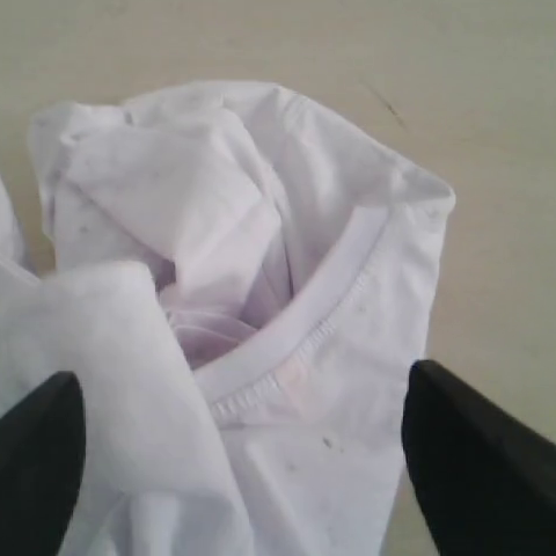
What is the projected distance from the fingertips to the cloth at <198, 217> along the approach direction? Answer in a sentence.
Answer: The cloth at <198, 217> is 5.5 inches ahead.
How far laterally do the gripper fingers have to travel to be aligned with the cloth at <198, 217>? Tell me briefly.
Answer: About 0.7 inches to the left.
